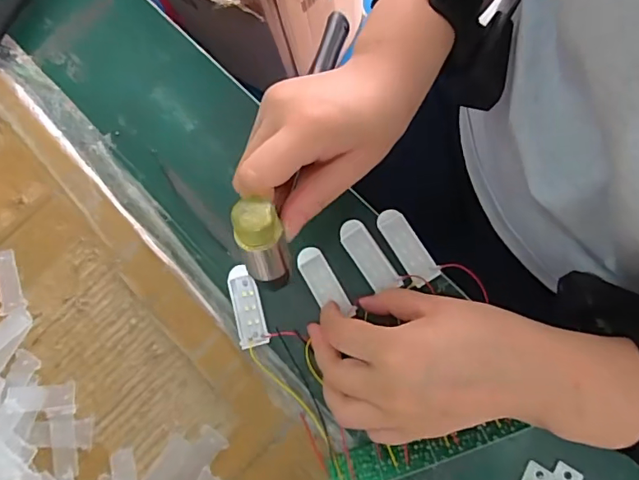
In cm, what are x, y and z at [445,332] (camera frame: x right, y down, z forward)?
(7.0, 5.0, 27.5)

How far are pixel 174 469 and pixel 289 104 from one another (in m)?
0.265

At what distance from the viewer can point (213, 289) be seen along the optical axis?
36.8 cm

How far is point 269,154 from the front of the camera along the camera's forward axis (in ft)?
0.773

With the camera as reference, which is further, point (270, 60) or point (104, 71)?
point (270, 60)

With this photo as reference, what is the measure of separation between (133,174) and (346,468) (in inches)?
10.45

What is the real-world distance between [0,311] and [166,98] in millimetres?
206

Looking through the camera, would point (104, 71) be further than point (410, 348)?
Yes

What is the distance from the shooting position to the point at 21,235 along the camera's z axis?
0.385 metres

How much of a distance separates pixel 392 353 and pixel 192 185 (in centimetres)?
20.5

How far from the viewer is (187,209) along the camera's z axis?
38.0cm

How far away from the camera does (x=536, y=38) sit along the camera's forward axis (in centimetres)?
30.1

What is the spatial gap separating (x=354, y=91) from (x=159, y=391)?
254 mm

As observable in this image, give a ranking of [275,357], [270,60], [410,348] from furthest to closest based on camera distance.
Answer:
[270,60]
[275,357]
[410,348]

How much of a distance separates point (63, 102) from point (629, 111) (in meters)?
0.405

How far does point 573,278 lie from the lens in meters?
0.329

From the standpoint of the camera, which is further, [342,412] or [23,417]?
[23,417]

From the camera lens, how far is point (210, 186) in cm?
37.9

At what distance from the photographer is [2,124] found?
396 millimetres

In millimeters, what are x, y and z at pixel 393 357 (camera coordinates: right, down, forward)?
(41, 64, 276)

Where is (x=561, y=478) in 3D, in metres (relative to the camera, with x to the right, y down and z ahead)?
(0.155, 0.151, 0.327)

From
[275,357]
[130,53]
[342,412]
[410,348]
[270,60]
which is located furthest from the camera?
[270,60]

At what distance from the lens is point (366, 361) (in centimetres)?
29.0
